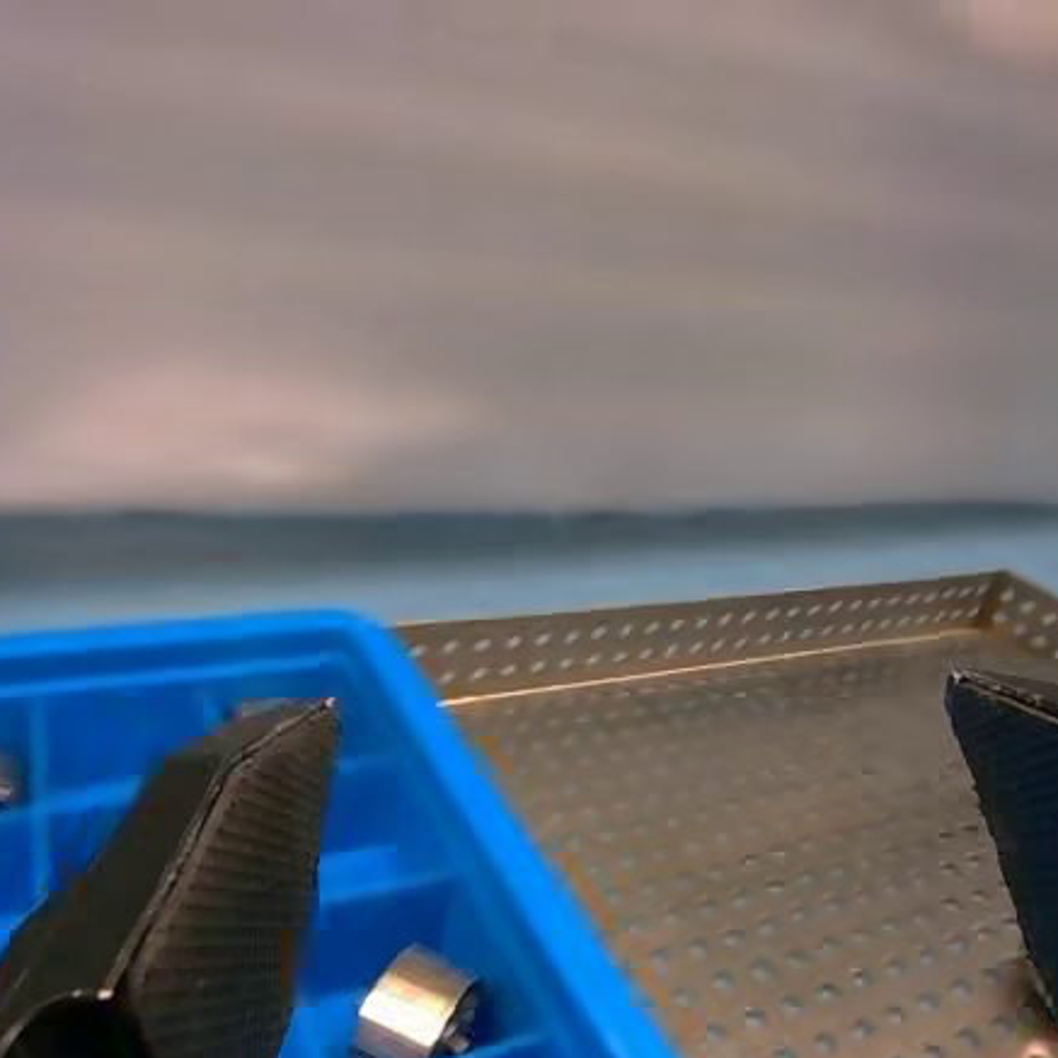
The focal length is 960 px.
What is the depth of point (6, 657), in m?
0.281
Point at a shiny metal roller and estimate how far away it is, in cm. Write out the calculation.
Pixel: (420, 1005)
Edge pixels: (363, 1005), (472, 1027)
Size in pixels = √((472 - 363)² + (1027 - 1005)²) = 111 px
Real size ≈ 3.0 cm
Distance = focal length · real size / size in pixels = 960 · 3.0 / 111 = 25.9 cm
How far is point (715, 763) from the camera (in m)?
0.453
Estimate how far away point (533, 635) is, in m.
0.464
